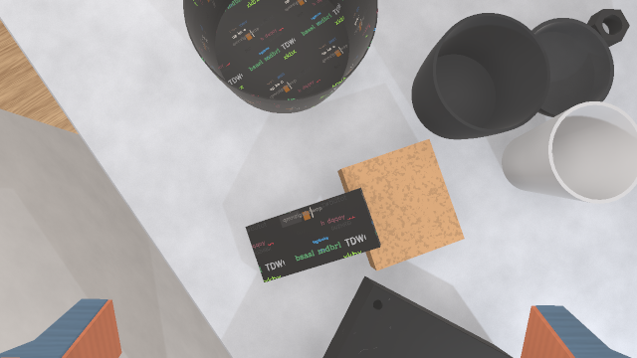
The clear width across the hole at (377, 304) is 0.008 meters.
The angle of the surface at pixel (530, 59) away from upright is 2 degrees.
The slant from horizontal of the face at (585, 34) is 79 degrees.
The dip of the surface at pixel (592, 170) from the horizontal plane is 82 degrees.
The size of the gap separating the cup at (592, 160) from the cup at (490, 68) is 0.013 meters.
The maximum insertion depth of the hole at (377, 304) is 0.007 meters.
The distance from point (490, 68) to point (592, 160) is 0.126 meters.
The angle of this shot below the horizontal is 85 degrees.
